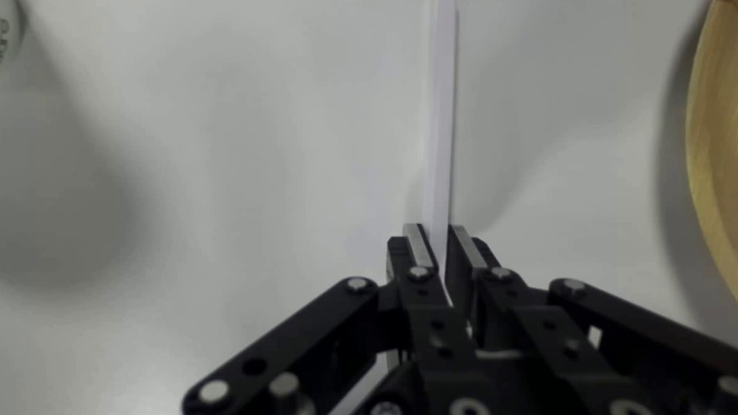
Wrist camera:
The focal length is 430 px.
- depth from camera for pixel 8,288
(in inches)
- 6.6 in
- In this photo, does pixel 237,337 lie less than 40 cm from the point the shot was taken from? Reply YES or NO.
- YES
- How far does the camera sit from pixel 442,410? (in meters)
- 0.070 m
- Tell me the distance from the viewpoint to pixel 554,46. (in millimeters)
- 153 mm
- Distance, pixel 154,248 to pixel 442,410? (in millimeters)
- 137 mm
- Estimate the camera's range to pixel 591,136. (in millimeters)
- 164 mm
